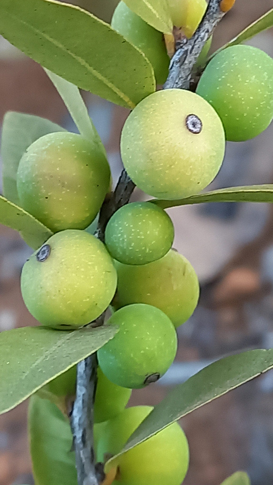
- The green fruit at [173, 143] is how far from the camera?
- 67 mm
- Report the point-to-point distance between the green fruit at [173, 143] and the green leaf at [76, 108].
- 21 mm
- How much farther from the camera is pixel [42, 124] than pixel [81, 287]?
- 22 mm
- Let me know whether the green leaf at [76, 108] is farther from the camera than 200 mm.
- no
